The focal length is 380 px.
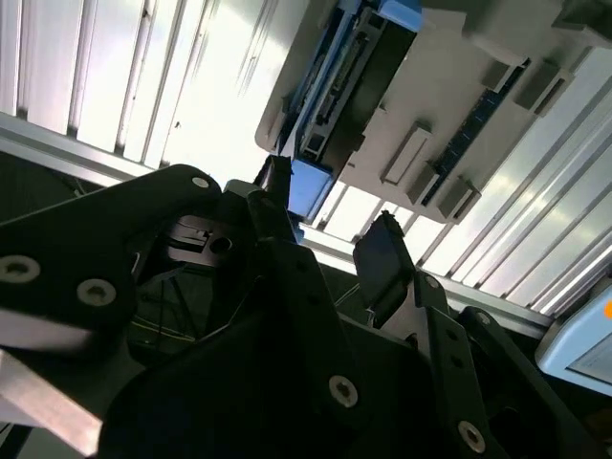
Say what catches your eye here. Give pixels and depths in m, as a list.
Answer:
- disk (354, 77): 0.159 m

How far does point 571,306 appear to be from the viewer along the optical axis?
449mm

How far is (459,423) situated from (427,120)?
0.950ft

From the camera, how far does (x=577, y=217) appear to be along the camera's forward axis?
385 mm

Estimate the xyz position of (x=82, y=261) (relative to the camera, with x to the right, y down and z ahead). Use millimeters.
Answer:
(-39, 6, 66)

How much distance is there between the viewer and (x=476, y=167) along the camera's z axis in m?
0.345

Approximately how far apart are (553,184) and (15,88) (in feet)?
1.583

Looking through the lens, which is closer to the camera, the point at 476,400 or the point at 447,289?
the point at 476,400

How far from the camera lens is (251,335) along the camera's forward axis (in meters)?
0.076

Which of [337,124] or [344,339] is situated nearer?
[344,339]

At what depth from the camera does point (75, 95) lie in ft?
1.010

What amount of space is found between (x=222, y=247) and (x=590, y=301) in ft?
1.530

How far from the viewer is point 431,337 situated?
91 mm

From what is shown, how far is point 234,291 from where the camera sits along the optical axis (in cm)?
10.1

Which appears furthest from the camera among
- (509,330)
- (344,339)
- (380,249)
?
(509,330)

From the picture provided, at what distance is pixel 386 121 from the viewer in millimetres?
318

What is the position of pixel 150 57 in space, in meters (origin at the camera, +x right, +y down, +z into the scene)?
(-0.120, -0.133, 0.295)
